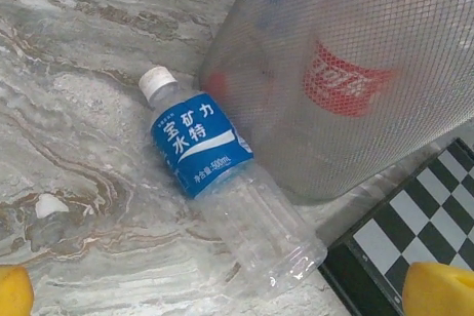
Which horizontal direction should the black-and-white checkerboard located at (452, 216) be moved so that it is in the centre of the image, not off to one side?
left
Would a person carrying the black-and-white checkerboard located at (452, 216) over to the blue-labelled bottle have to move it toward the right or the left side of the photo?
left
